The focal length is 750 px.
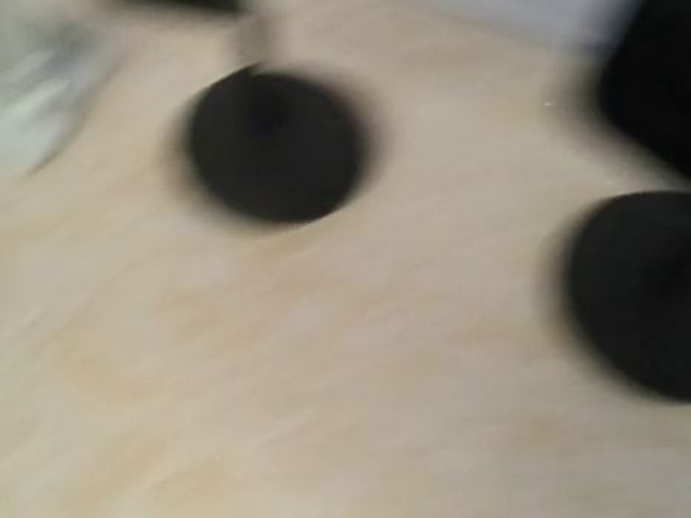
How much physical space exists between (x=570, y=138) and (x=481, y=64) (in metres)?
0.076

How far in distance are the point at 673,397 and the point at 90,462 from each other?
256 millimetres

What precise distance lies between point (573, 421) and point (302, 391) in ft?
0.387

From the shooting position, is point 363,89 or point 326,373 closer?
point 326,373

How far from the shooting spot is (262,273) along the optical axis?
0.362m

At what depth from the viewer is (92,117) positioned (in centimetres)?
42.7

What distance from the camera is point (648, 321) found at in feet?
1.078

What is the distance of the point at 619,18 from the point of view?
203 mm

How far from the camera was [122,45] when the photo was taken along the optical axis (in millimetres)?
466

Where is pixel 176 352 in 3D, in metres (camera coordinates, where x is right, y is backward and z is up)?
(-0.077, -0.337, -0.043)

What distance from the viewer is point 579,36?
46.7cm

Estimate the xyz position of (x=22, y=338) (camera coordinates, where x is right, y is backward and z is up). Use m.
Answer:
(-0.155, -0.343, -0.038)

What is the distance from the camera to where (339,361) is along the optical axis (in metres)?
0.334

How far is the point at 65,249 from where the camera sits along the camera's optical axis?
0.372 meters

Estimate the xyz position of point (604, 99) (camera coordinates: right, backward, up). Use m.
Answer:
(0.077, -0.215, 0.047)

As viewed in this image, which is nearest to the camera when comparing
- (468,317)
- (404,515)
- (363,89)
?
(404,515)

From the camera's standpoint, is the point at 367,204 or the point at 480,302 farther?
the point at 367,204

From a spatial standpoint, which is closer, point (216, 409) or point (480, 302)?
point (216, 409)

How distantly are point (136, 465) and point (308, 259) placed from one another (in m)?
0.127

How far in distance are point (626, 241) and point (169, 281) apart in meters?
0.223

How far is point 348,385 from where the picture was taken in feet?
1.073

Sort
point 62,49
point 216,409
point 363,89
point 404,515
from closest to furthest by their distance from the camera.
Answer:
point 404,515 < point 216,409 < point 363,89 < point 62,49

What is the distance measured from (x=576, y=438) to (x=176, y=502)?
0.169 m
